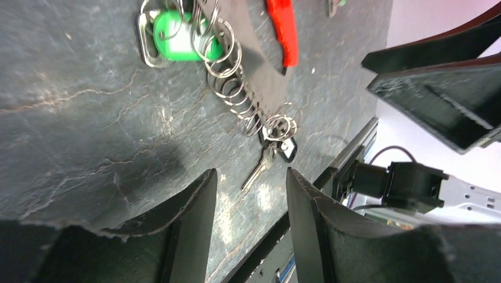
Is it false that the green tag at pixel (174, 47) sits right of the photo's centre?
yes

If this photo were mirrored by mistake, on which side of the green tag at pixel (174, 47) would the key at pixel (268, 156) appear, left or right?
left

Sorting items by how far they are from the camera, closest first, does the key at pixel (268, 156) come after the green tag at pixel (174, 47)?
yes

